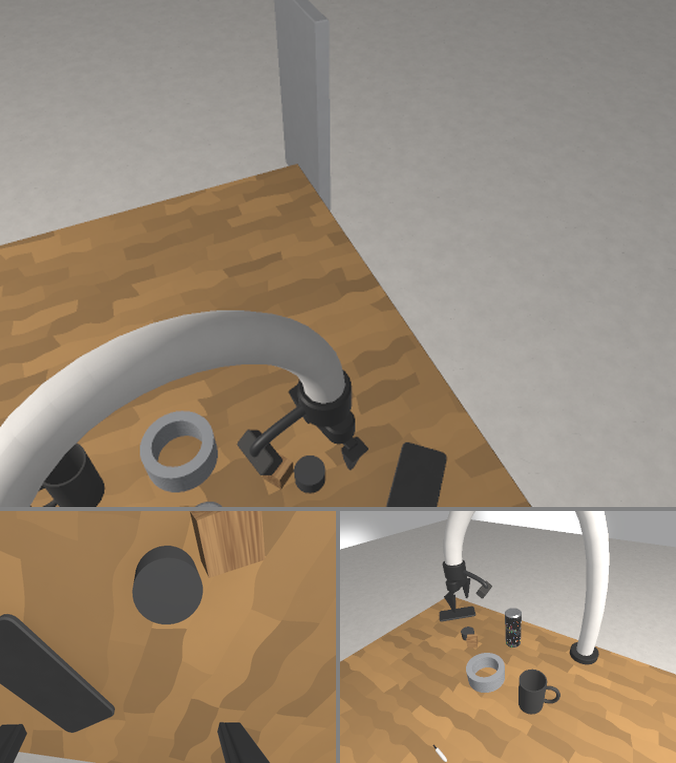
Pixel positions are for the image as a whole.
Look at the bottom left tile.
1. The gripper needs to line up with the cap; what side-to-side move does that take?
2.3cm to the right
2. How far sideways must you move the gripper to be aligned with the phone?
9.7cm to the left
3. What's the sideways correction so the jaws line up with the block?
5.7cm to the right
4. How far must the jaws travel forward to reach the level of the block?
8.6cm
